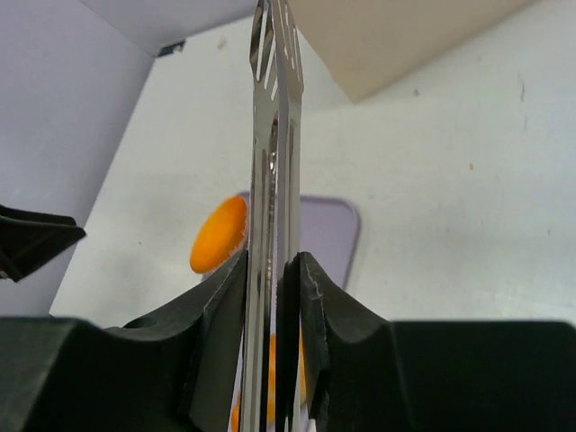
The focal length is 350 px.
the point at (368, 313) z distance from camera:
3.3 inches
the point at (204, 195)–the point at (441, 272) distance:
15.8 inches
the point at (107, 136) depth estimate:
34.4 inches
